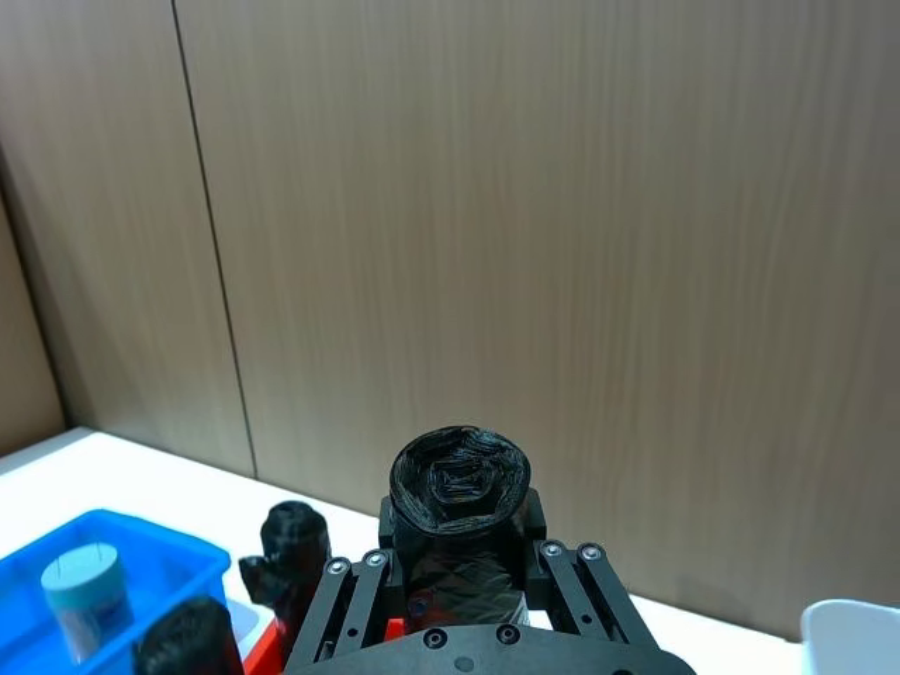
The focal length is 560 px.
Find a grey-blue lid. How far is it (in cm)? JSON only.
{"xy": [86, 577], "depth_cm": 40.2}
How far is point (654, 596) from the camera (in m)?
0.470
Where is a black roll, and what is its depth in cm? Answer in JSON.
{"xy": [460, 478], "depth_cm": 14.2}
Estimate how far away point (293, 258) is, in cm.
55.7
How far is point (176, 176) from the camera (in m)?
0.604
